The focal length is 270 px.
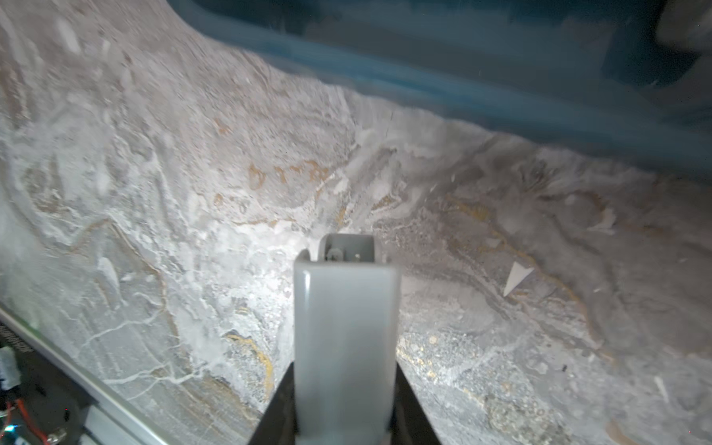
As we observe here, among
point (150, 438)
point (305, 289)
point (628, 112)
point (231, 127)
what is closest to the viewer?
point (305, 289)

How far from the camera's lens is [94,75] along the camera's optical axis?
0.198 metres

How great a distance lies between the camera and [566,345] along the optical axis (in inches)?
5.85

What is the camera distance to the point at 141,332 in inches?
7.98

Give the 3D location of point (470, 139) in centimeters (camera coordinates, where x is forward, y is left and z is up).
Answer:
(15.2, -6.3, 4.3)

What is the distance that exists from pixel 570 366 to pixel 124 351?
12.24 inches

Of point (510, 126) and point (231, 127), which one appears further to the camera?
point (231, 127)

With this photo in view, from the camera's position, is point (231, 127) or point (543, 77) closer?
point (543, 77)

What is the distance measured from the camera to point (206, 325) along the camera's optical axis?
7.54 inches

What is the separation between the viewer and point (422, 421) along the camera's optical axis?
67mm

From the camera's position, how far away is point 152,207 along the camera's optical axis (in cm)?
19.4

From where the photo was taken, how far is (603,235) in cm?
14.4

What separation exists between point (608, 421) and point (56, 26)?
44.9 centimetres

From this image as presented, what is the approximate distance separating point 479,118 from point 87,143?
28.6 cm

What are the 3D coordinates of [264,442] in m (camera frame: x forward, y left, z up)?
(0.061, 0.021, -0.048)

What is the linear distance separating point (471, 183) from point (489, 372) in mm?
102

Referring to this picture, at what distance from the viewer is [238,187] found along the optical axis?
180 millimetres
